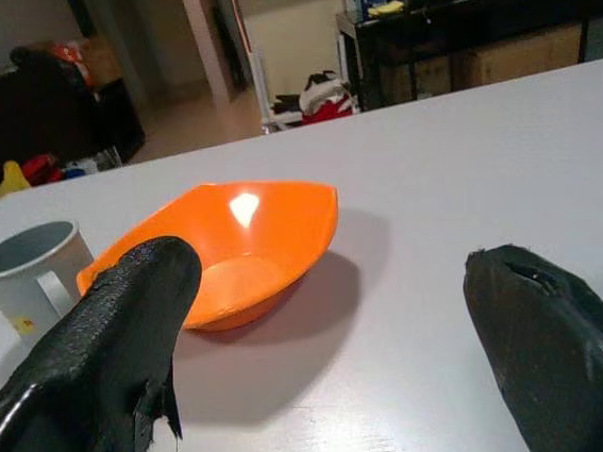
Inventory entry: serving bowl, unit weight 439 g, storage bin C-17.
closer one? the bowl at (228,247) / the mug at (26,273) mug
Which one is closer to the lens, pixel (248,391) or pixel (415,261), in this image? pixel (248,391)
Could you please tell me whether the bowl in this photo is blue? No, the bowl is orange.
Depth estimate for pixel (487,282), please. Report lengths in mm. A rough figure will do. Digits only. 91
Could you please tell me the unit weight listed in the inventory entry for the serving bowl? The listed unit weight is 439 g.
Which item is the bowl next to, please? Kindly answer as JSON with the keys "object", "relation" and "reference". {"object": "bowl", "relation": "next to", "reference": "mug"}
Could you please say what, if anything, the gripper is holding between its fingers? Nothing
